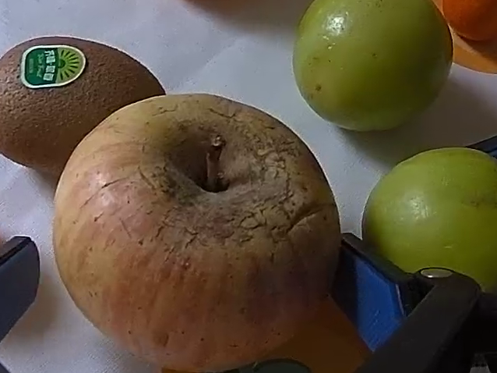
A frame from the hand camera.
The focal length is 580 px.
> Can I get the width of the large wrinkled red-brown apple at <195, 214>? No need to be exact.
7 cm.
> Quick one: depth of the large wrinkled red-brown apple at <195, 214>? No need to be exact.
12 cm.
